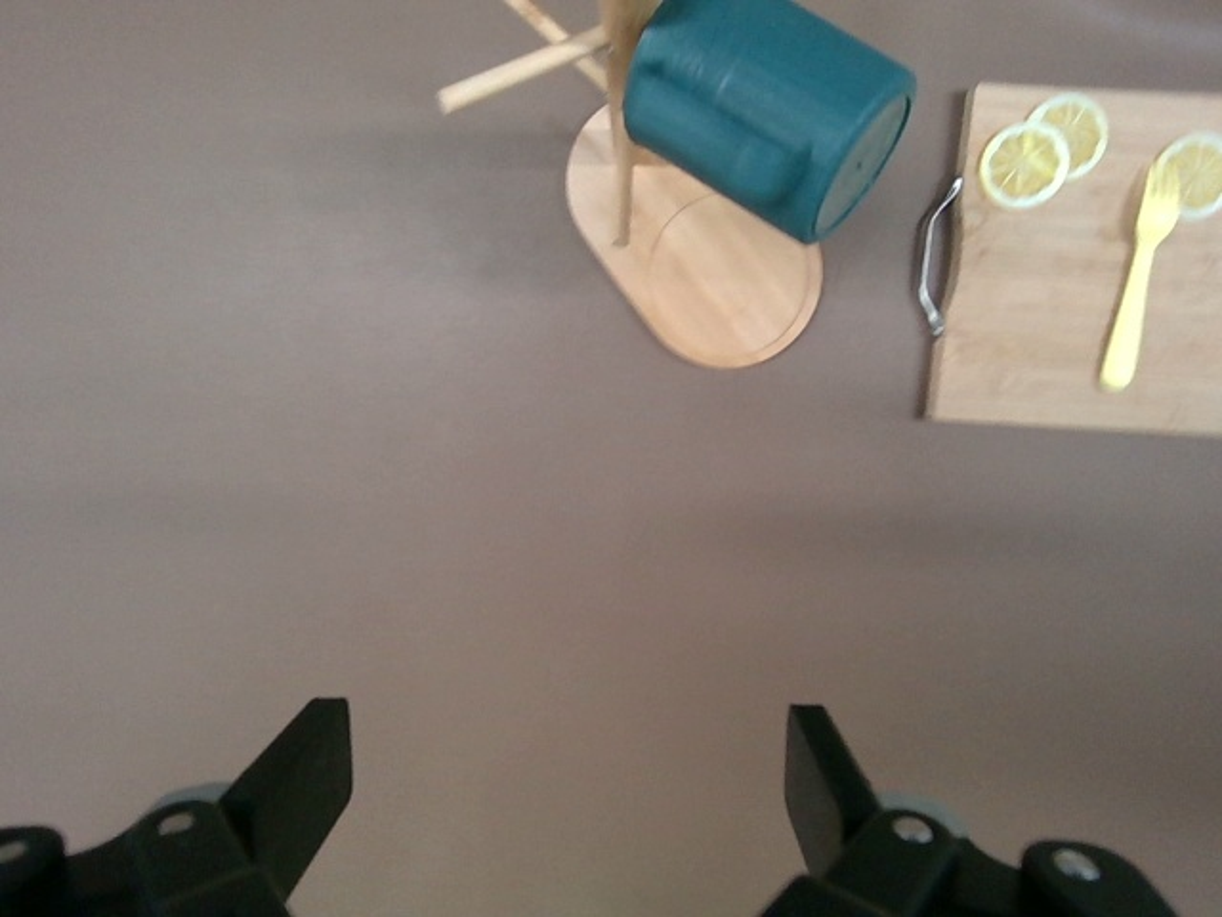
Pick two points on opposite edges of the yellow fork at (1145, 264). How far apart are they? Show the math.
Real size ≈ 16.0 cm
Endpoints: (1115, 391), (1169, 168)
Size in pixels = √((1169 - 1115)² + (391 - 168)²) = 229 px
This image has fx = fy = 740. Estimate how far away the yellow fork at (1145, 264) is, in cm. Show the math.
Depth = focal length × real size / size in pixels = 740 × 16.0 / 229 = 51.7 cm
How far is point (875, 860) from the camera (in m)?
0.099
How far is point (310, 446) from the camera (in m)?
0.589
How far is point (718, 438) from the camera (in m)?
0.582
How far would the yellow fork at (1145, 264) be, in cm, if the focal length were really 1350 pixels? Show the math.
Depth = focal length × real size / size in pixels = 1350 × 16.0 / 229 = 94.3 cm
